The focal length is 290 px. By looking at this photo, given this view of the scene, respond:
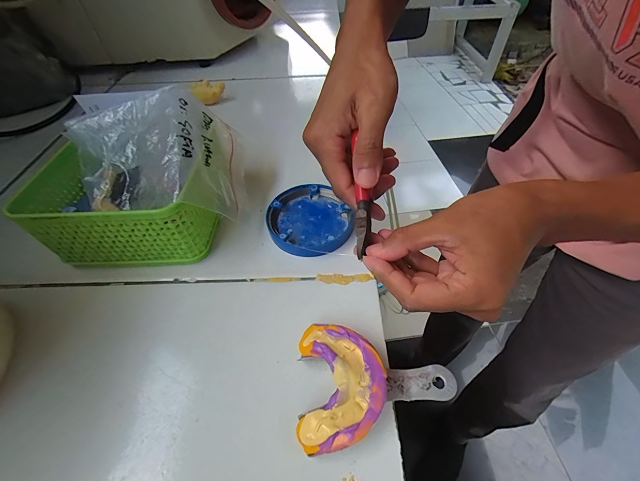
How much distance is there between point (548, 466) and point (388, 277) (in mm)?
1024

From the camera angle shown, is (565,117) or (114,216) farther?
(565,117)

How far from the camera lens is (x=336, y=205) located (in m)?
0.286

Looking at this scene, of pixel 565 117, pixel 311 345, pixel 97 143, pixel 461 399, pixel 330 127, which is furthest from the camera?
pixel 461 399

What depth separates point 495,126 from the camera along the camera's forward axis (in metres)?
2.066

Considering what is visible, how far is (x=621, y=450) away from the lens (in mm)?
862

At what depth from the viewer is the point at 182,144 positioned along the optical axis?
0.222m

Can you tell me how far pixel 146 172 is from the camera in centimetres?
22.5

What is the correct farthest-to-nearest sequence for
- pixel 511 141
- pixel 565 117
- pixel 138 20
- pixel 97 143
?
1. pixel 138 20
2. pixel 511 141
3. pixel 565 117
4. pixel 97 143

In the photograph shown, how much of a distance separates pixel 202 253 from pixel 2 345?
0.138m

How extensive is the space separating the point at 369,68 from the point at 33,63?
1.625 ft

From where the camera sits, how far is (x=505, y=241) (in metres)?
0.182

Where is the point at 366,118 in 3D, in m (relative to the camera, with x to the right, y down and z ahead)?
(0.032, -0.084, 0.202)

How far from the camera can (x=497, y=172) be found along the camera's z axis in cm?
47.7

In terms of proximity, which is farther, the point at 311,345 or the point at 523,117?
the point at 523,117

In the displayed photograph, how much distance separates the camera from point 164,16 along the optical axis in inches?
27.42

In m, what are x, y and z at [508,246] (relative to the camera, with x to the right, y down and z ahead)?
(0.118, 0.004, 0.181)

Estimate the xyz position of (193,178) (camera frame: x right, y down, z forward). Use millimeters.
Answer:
(-96, -47, 226)

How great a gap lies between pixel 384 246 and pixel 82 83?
56.1cm

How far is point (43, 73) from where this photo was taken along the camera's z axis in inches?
17.20

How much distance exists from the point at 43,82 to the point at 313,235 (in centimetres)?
50.6

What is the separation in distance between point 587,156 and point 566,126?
0.149 feet

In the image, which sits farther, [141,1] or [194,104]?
[141,1]
